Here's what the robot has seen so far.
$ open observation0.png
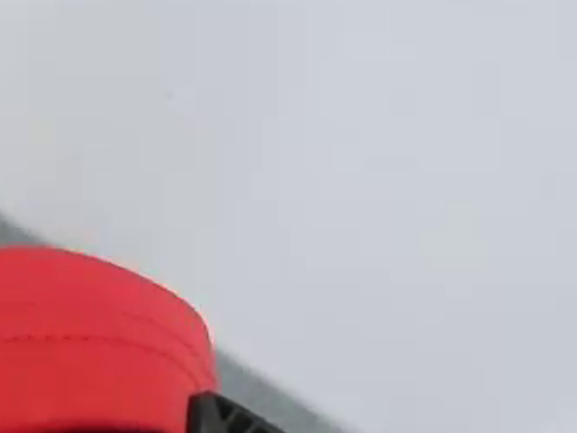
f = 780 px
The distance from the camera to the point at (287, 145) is 48.2 cm.
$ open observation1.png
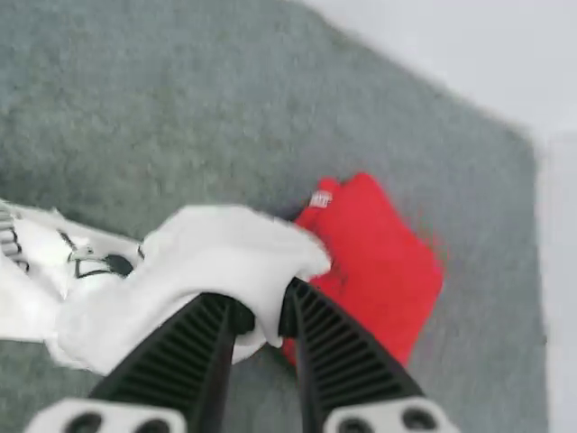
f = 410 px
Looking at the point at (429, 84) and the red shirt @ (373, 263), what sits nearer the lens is the red shirt @ (373, 263).
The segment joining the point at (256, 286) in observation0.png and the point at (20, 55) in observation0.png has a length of 21.6 cm.
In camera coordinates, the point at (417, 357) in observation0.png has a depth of 59.4 cm.
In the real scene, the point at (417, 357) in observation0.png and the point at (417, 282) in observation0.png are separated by 7.3 cm, point to point.
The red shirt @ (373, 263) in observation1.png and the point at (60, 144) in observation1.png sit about 27.8 cm from each other.
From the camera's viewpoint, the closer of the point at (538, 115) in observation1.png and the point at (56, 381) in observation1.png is the point at (56, 381) in observation1.png.
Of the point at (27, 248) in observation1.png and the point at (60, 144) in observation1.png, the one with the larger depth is the point at (60, 144) in observation1.png.
